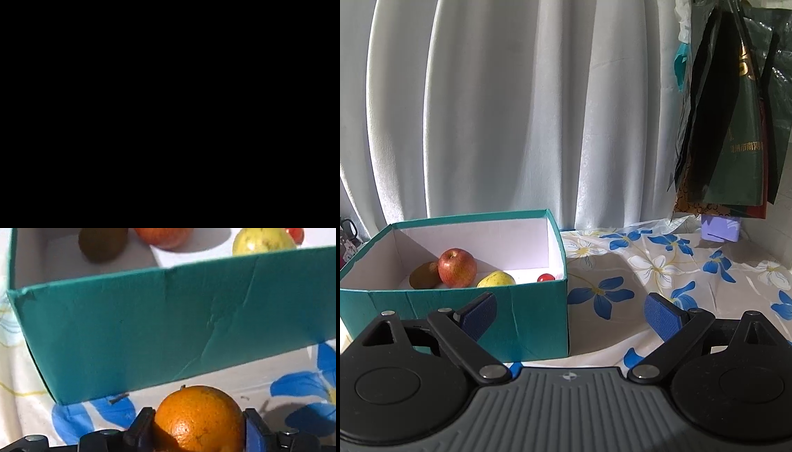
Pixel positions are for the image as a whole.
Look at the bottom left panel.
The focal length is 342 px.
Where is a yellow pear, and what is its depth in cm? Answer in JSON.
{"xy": [262, 237], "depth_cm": 27.9}
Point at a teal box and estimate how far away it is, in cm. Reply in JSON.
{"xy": [196, 316], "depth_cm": 19.4}
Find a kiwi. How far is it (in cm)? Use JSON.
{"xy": [103, 234], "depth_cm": 30.3}
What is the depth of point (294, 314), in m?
0.230
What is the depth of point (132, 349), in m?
0.198
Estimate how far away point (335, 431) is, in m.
0.231
